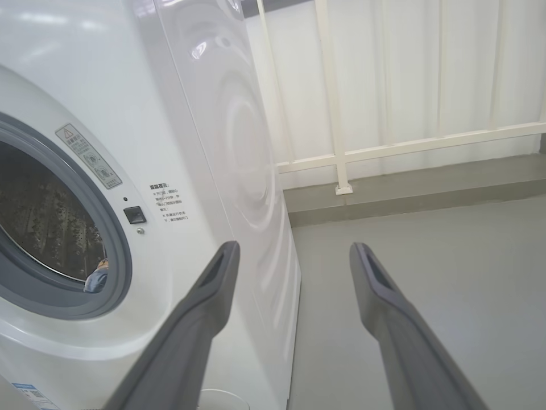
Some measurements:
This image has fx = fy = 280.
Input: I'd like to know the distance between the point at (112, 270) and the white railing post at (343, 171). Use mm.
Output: 1006 millimetres.
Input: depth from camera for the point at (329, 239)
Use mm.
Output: 1059 millimetres.
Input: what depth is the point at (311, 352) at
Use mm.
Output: 628 millimetres.
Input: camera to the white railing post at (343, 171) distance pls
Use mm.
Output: 1217 millimetres.
